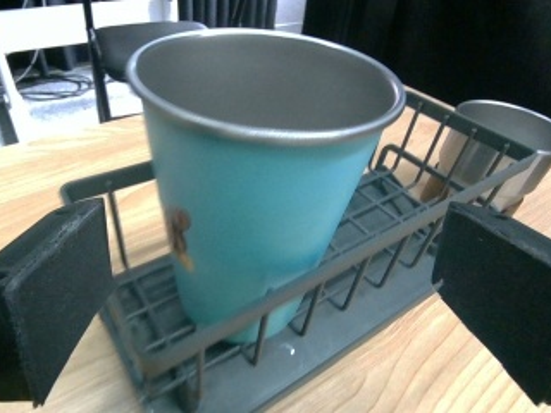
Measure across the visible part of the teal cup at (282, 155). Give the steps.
Real size ≈ 9.6 cm
Opposite edges: (253, 29), (309, 269)
Apparent size = √((309 − 253)² + (269 − 29)²) = 246 px
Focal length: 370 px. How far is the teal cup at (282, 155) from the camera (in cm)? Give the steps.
Depth = focal length × real size / apparent size = 370 × 9.6 / 246 = 14.4 cm
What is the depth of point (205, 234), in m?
0.119
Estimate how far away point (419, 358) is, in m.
0.216
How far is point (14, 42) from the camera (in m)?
1.467
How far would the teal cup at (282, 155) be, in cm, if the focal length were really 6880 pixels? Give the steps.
Depth = focal length × real size / apparent size = 6880 × 9.6 / 246 = 268.5 cm
